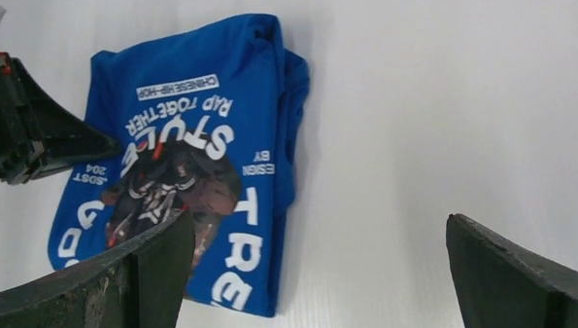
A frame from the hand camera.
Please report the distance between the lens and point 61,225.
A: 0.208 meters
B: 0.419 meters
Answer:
B
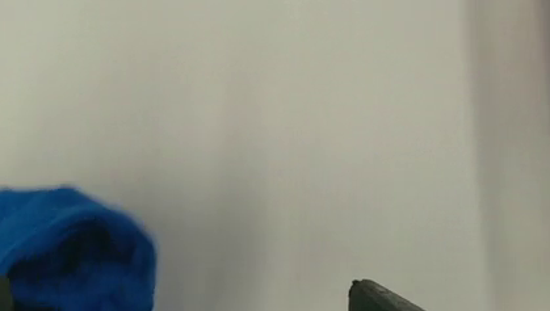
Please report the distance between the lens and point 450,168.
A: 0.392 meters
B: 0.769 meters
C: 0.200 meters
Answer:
A
